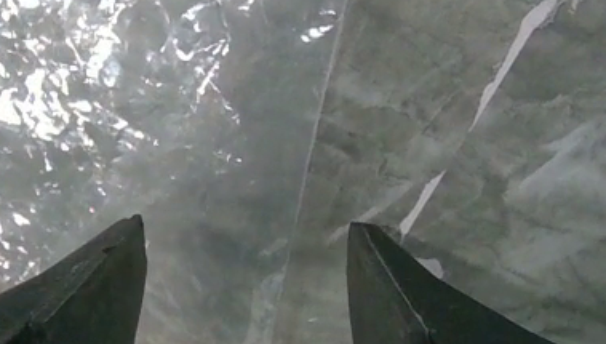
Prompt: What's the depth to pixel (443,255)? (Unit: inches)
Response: 6.0 inches or so.

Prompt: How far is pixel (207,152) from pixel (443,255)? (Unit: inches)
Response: Around 2.2 inches.

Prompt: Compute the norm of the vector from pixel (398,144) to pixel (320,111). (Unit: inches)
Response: Somewhere around 0.7 inches.

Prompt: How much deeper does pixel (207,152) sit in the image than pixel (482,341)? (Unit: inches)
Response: Close to 2.9 inches.

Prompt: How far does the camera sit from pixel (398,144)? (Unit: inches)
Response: Maybe 5.8 inches.

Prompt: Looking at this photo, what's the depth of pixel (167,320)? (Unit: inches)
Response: Looks like 7.0 inches.

